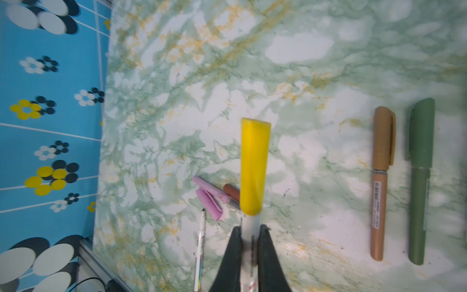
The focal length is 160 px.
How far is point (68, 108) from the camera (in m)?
0.471
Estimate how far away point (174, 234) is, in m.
0.309
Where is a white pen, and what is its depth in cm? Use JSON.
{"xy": [203, 213], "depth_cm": 26.9}
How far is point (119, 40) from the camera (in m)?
0.447
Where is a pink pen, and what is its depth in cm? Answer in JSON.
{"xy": [200, 181], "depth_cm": 27.1}
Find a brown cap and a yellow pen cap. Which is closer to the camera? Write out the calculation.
Brown cap: pixel (385, 117), depth ≈ 15.7 cm
Yellow pen cap: pixel (255, 129), depth ≈ 6.3 cm
Comparison: 6.3 < 15.7
Closer: yellow pen cap
